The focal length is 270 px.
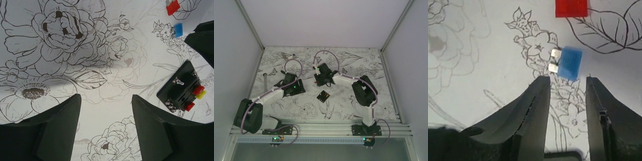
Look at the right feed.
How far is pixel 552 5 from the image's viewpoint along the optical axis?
0.159 metres

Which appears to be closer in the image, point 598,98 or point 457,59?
point 598,98

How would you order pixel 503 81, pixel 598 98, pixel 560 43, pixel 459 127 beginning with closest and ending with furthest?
1. pixel 598 98
2. pixel 560 43
3. pixel 503 81
4. pixel 459 127

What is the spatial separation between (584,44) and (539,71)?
34 mm

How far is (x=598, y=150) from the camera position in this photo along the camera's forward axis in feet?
0.286

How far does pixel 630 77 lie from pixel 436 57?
0.130 meters

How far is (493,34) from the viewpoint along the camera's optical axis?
0.177 meters

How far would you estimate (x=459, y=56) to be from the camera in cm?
18.9

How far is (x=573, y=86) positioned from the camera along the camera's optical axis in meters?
0.173

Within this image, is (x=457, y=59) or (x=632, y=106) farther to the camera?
(x=457, y=59)

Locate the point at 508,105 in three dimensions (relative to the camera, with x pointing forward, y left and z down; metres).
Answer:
(0.103, 0.009, 0.009)

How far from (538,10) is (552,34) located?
0.017 meters

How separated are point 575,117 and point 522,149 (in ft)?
0.380

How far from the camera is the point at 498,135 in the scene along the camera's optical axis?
75 millimetres

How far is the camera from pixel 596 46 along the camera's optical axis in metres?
0.160

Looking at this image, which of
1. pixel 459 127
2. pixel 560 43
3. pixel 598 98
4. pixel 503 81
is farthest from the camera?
pixel 459 127

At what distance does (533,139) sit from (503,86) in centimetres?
10.5

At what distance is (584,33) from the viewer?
159 mm

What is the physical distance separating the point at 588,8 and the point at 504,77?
0.072 metres

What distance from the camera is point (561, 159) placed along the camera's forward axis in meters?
0.189

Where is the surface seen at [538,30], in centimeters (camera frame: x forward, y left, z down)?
(16.7, -0.2, -3.1)

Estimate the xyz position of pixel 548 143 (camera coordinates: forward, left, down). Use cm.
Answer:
(19.2, -1.0, 4.2)

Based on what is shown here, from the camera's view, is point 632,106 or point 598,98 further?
point 632,106
